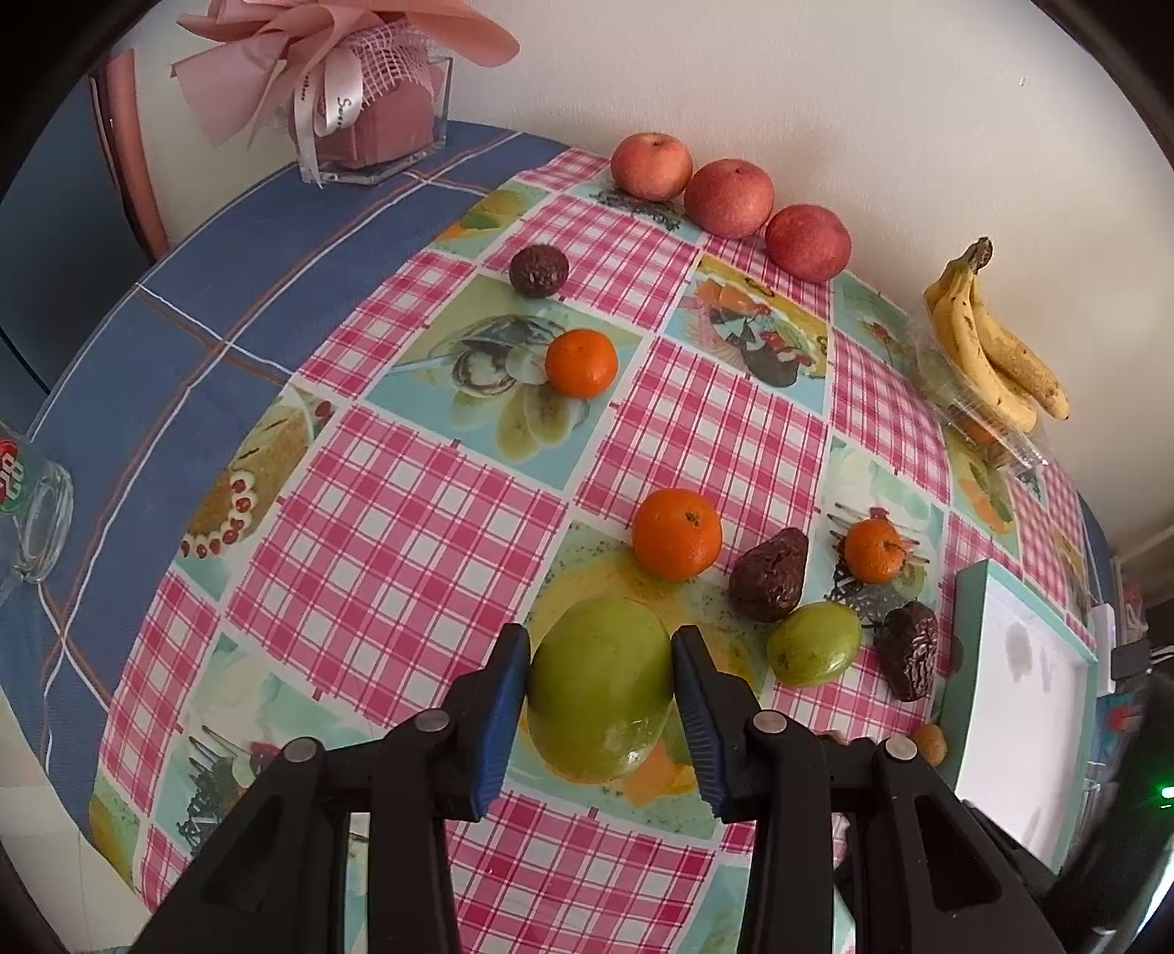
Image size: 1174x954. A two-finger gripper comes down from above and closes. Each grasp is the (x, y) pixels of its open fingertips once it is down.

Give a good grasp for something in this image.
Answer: [[490, 281], [582, 291]]

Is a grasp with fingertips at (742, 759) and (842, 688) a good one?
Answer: No

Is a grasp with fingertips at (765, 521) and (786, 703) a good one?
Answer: Yes

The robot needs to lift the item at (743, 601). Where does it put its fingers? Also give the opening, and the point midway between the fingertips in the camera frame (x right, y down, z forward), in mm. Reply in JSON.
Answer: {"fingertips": [[762, 522], [806, 702]], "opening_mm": 89, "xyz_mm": [90, 44, 194]}

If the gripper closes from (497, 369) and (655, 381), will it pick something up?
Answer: Yes

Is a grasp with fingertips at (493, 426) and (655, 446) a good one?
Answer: No

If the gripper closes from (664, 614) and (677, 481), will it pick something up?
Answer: Yes

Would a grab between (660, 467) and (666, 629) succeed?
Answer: Yes

